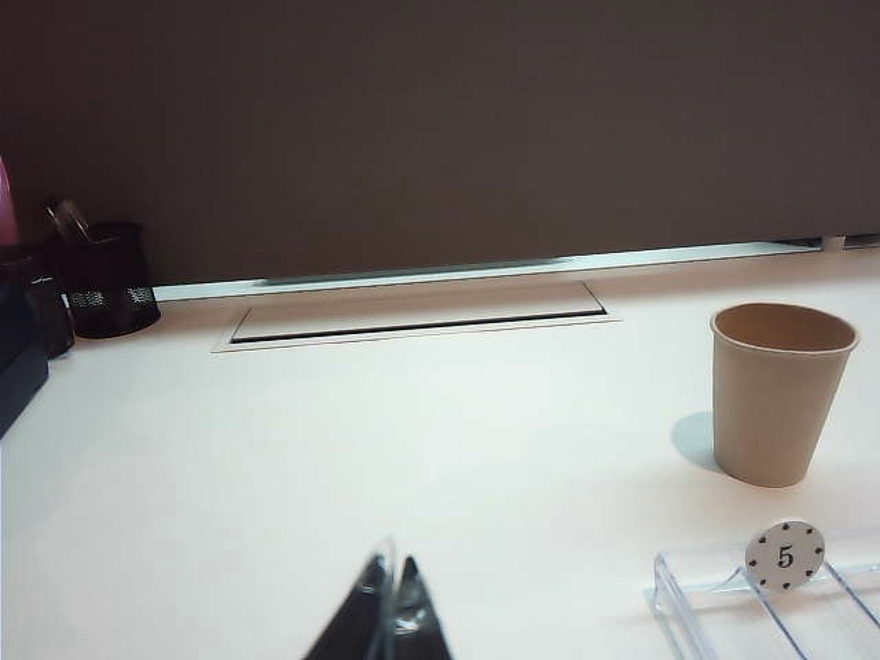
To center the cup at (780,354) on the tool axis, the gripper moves 0.18 m right and 0.09 m down.
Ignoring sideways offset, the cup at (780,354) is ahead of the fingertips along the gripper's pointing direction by 0.21 m.
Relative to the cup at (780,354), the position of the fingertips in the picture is lower.
